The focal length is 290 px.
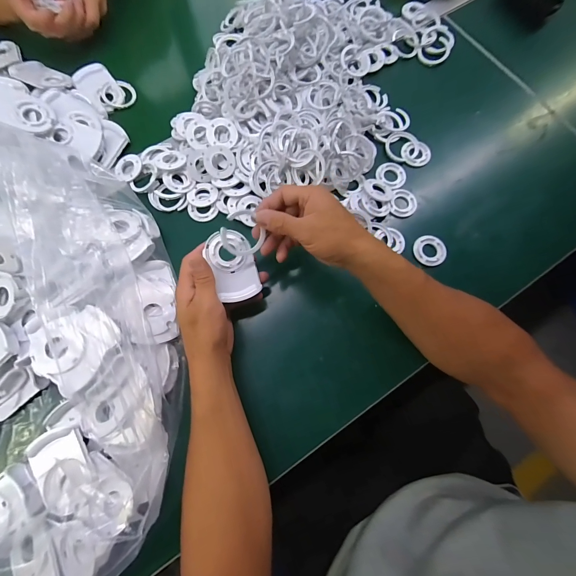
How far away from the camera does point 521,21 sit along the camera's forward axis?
55.5cm

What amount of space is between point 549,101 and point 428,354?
112.6 centimetres

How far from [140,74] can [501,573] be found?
43.32 inches

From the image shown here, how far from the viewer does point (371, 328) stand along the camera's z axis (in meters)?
0.376

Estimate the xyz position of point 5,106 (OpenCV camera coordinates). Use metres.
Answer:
(-0.381, -0.244, 0.397)

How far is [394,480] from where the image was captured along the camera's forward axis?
1.571 ft

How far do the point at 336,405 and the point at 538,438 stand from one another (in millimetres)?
196

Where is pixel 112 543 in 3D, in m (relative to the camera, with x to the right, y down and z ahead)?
(-0.177, 0.257, 0.297)

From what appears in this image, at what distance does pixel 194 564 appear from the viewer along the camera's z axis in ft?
0.867

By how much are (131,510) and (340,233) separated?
0.353 meters

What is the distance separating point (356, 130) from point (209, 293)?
29.8 centimetres

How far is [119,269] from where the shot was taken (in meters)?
0.347

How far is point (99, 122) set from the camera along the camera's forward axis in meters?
0.446

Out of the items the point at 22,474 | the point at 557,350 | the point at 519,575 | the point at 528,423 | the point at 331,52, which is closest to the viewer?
the point at 519,575

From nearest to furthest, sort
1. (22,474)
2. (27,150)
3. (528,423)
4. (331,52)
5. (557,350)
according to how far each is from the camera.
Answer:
(528,423), (22,474), (27,150), (331,52), (557,350)

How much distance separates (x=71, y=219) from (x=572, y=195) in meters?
0.798

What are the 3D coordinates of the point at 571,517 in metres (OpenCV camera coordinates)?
(0.221, 0.179, 0.229)

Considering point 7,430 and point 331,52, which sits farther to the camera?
point 331,52

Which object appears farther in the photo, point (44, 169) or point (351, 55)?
point (351, 55)

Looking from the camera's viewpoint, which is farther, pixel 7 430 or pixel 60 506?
pixel 7 430

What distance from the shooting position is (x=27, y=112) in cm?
41.2

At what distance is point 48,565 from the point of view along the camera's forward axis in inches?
11.51

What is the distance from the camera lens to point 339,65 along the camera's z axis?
477mm
